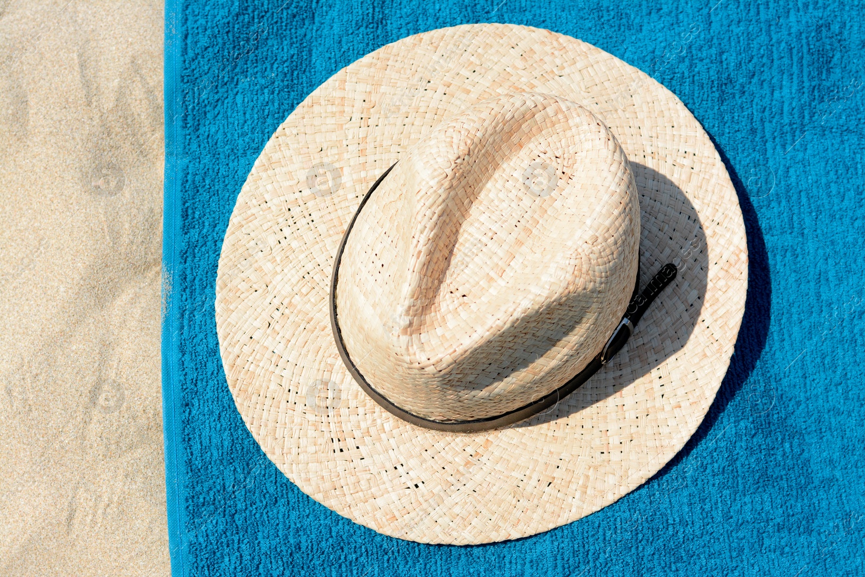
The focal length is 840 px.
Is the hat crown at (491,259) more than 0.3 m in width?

no

